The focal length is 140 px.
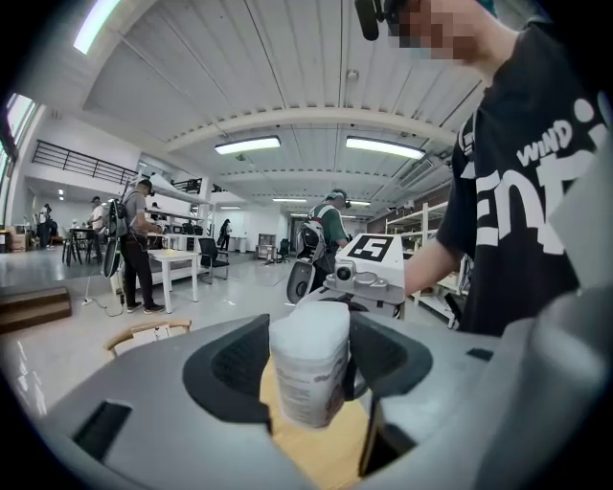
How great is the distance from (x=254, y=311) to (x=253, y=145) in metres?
2.56

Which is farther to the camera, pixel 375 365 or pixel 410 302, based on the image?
pixel 410 302

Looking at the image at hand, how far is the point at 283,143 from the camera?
7.930 ft

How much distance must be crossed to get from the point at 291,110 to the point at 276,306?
9.734 ft

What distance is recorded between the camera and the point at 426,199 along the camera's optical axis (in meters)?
3.21

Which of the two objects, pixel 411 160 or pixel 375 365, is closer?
pixel 375 365

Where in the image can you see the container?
(309, 360)

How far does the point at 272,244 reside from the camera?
196.98 inches

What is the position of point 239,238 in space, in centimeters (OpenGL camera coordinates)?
(-247.3, 18.4, -485.3)

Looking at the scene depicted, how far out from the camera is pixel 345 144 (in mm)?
2331

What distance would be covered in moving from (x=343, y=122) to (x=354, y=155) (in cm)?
115.0

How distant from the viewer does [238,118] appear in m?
1.67

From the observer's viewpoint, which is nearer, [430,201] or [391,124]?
[391,124]

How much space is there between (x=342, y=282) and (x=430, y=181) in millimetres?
4084

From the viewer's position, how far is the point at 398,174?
299.9 cm

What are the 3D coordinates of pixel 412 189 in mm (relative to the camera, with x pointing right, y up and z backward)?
(2806, 1501, -3310)

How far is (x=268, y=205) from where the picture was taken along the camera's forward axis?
4.84m

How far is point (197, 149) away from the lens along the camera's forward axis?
232.9cm
